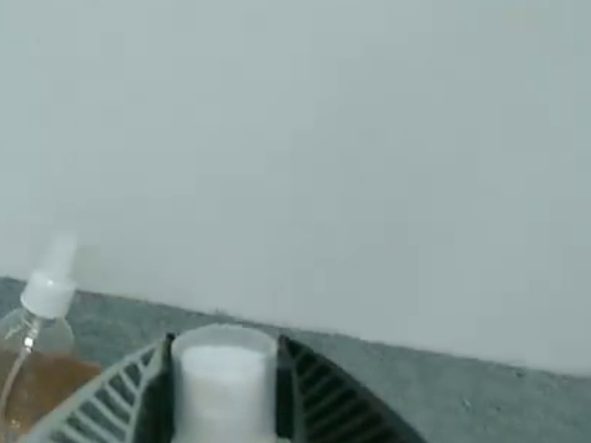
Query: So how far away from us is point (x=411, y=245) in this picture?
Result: ~0.670 meters
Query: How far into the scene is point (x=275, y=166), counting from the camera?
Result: ~0.588 meters
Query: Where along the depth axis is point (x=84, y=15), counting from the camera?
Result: ~0.487 meters
